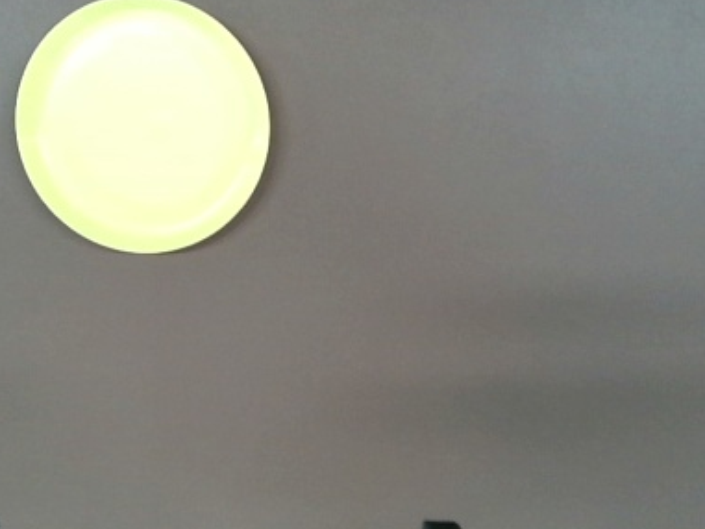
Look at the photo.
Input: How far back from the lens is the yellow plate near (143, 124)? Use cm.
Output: 51.8 centimeters.
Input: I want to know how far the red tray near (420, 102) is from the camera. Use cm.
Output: I can't spot any red tray.
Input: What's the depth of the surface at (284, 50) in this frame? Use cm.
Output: 52.4 centimeters.
